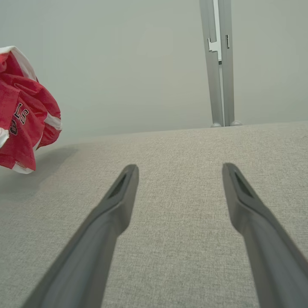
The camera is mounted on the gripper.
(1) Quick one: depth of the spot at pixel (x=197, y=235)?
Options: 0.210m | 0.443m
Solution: 0.210m
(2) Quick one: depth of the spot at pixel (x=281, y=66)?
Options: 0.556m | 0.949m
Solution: 0.556m
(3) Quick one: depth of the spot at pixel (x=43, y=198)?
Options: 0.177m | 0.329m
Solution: 0.329m
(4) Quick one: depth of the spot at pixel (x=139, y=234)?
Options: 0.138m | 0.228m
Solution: 0.228m
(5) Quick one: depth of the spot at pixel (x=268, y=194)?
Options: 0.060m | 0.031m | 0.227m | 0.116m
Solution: 0.227m
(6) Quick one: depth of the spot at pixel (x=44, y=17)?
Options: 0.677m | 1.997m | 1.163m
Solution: 0.677m
